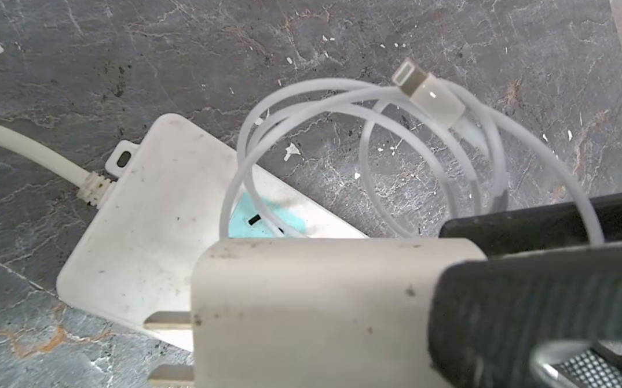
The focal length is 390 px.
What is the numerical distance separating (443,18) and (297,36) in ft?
0.458

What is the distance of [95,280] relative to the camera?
147 mm

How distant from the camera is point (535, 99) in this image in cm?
35.0

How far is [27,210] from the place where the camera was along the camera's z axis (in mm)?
167

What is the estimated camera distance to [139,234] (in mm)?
156

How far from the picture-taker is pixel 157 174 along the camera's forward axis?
0.163m

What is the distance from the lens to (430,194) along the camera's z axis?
27.1 centimetres

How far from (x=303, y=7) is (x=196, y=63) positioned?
80 millimetres

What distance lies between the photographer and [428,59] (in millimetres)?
289

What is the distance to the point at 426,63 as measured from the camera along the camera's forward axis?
0.288 metres

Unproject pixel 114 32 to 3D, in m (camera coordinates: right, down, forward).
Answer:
(-0.091, -0.071, 0.192)

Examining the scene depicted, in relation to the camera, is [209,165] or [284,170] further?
[284,170]

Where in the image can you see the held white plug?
[330,356]

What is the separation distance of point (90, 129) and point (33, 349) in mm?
87

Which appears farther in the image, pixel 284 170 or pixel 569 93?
pixel 569 93

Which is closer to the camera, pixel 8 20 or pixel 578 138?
pixel 8 20

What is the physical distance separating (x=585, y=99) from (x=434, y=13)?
8.90 inches

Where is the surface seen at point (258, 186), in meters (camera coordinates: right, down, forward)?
(-0.023, -0.004, 0.185)
